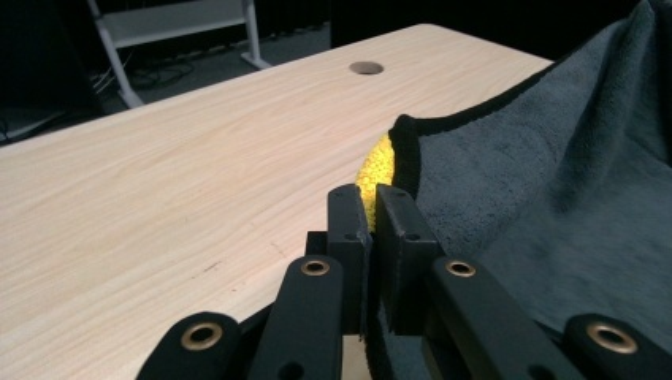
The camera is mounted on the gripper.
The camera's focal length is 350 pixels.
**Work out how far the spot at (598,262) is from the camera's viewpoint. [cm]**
24.6

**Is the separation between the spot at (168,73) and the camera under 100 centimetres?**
no

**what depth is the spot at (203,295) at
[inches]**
8.7

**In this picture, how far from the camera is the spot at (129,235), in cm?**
25.8

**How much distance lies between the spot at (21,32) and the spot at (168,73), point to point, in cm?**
84.7

